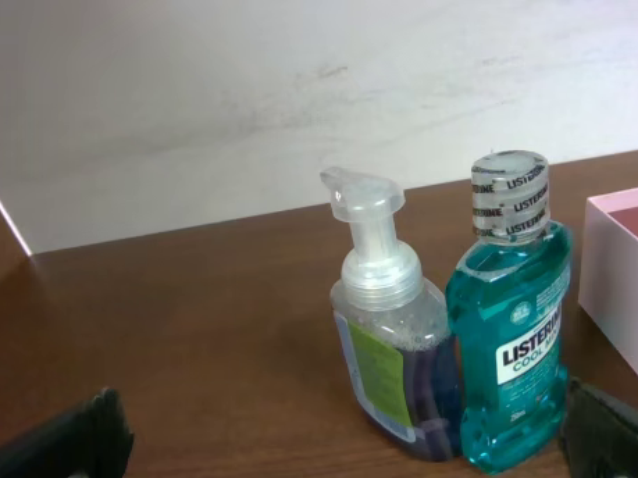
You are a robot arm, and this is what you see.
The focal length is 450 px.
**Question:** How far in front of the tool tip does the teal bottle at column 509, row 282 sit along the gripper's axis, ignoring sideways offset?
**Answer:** approx. 9.9 centimeters

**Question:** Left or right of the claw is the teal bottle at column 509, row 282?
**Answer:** right

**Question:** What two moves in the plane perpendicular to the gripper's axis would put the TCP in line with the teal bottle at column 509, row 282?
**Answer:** right: 7.0 centimeters; down: 2.6 centimeters

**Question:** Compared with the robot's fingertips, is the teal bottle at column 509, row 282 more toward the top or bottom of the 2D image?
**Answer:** top

